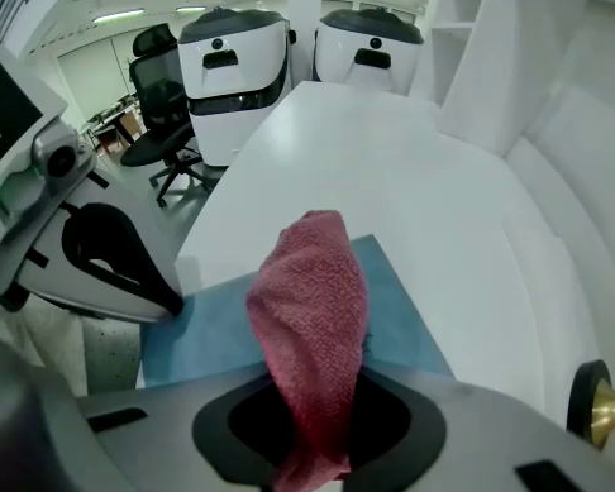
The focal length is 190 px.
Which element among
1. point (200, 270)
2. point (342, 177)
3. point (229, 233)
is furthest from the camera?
point (342, 177)

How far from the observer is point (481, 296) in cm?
14.2

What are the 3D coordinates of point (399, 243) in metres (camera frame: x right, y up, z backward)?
(0.089, 0.004, -0.175)

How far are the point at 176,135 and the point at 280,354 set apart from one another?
1.555 meters

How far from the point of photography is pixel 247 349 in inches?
4.67

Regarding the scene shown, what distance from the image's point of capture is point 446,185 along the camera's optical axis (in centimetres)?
23.7

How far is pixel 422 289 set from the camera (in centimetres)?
14.8

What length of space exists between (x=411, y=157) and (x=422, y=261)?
201 mm

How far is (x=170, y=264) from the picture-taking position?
124 millimetres

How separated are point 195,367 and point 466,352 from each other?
0.212 meters

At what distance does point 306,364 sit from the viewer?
70mm

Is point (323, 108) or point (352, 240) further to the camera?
point (323, 108)

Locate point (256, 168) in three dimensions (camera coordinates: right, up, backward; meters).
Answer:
(-0.067, 0.100, -0.241)

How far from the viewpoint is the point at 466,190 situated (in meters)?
0.236

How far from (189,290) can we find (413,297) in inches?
7.45

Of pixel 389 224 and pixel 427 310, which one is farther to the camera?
pixel 389 224

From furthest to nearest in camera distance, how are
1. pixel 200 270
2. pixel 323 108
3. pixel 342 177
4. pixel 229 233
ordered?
pixel 323 108, pixel 342 177, pixel 229 233, pixel 200 270

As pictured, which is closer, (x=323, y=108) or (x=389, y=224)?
(x=389, y=224)

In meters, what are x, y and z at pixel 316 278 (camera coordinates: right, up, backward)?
(0.005, -0.017, -0.098)

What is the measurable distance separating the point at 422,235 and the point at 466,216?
0.092m

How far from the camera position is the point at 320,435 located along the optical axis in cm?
6.1

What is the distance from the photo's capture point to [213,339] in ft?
0.401
